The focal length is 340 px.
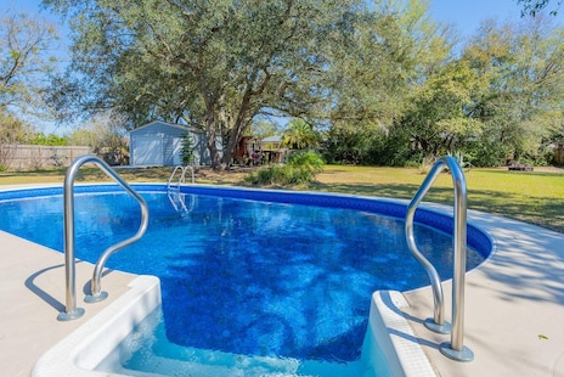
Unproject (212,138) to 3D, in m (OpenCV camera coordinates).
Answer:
(-3.03, -2.20, 14.51)

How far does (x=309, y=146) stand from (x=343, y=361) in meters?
22.3

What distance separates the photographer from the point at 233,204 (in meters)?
8.67

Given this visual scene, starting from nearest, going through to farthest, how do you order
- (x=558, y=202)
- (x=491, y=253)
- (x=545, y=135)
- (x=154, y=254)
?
(x=491, y=253), (x=154, y=254), (x=558, y=202), (x=545, y=135)

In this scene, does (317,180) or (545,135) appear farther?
(545,135)

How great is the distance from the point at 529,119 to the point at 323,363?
22.0 m

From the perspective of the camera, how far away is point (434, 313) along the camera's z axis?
2182 millimetres

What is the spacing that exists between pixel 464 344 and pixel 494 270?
1594mm

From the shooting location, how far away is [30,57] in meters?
21.0

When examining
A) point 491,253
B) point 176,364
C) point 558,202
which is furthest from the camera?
point 558,202

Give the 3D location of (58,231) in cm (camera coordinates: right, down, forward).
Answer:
(-386, 73, 579)

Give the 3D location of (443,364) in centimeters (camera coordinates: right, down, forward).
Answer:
(78, 85, 180)

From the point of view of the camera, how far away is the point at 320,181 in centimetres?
1203

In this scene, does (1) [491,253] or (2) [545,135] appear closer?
(1) [491,253]

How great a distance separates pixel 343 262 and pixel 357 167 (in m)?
16.8

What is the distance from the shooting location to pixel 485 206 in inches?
283

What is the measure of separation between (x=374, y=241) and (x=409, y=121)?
1687 centimetres

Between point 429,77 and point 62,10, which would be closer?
point 62,10

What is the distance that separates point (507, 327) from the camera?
7.33 feet

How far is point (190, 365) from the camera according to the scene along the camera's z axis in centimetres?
233

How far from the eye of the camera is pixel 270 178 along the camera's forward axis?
10.7 m

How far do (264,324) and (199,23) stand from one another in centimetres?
947

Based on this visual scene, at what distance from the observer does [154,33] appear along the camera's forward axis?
9778 millimetres
